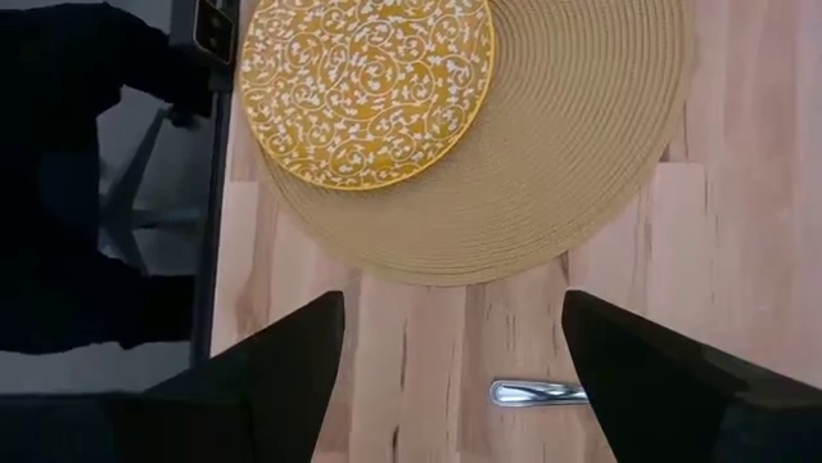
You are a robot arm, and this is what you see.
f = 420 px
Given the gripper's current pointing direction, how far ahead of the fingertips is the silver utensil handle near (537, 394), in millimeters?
About 157 mm along the axis.
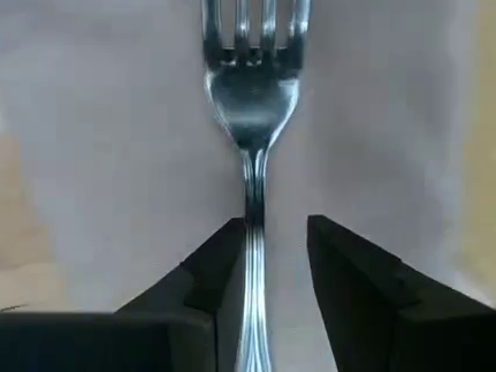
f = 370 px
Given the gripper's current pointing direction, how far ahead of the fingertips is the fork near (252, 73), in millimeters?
About 13 mm along the axis.
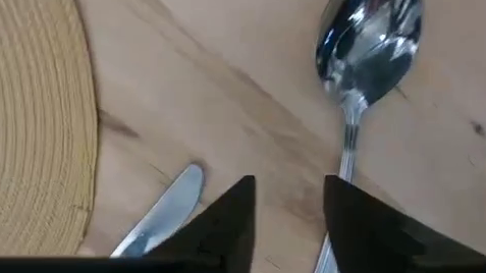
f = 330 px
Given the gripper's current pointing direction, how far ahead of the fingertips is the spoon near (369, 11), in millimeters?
About 27 mm along the axis.
